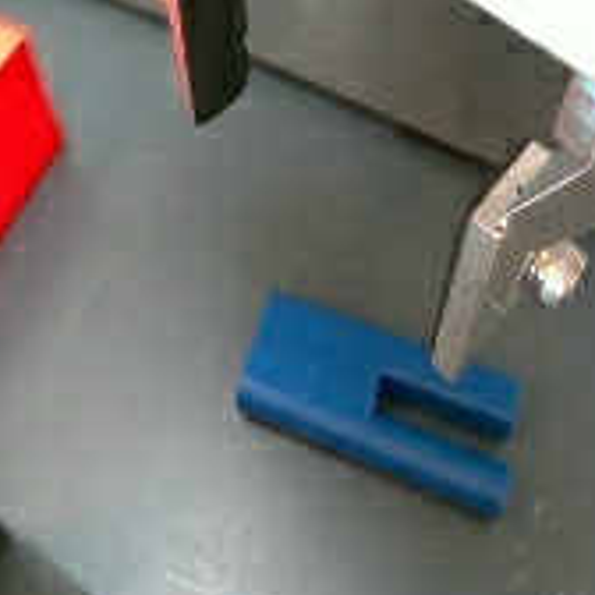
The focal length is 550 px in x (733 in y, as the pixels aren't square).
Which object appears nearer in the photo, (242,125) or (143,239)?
(143,239)

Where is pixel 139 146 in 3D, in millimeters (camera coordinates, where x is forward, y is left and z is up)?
(284, 81, 58)

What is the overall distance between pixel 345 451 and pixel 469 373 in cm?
5.2

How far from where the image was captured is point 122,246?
0.26m

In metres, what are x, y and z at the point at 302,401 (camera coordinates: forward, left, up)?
(0.204, -0.002, -0.029)

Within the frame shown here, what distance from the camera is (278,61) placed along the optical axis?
0.29 metres

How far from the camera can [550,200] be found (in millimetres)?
96

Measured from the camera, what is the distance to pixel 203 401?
0.727 ft

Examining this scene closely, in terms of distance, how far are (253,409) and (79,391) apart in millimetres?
75

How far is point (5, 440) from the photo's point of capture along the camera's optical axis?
0.712ft

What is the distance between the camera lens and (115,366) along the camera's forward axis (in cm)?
23.0

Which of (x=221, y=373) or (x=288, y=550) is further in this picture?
(x=221, y=373)

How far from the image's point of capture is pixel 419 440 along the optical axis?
19.7 cm

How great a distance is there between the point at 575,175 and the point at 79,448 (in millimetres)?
190

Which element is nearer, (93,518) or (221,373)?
(93,518)

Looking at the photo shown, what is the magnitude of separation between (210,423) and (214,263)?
2.32 inches

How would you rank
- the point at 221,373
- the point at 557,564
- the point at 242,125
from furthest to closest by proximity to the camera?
1. the point at 242,125
2. the point at 221,373
3. the point at 557,564

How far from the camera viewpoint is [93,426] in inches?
8.60

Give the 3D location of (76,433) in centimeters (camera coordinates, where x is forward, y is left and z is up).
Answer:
(21.8, 8.8, -4.1)

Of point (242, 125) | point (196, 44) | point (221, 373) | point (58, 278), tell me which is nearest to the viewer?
point (196, 44)

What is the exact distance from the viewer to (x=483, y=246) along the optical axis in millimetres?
109

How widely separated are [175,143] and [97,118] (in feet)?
0.15

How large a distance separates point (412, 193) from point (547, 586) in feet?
0.46
